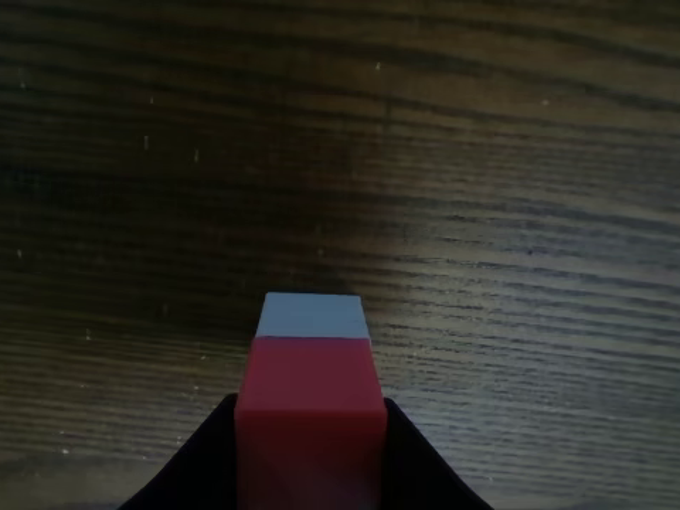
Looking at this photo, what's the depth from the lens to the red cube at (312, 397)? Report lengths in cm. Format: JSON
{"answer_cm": 7.9}
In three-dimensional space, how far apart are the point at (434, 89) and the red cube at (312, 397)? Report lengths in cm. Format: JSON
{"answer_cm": 7.9}
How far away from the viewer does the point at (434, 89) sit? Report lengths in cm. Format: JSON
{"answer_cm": 11.4}
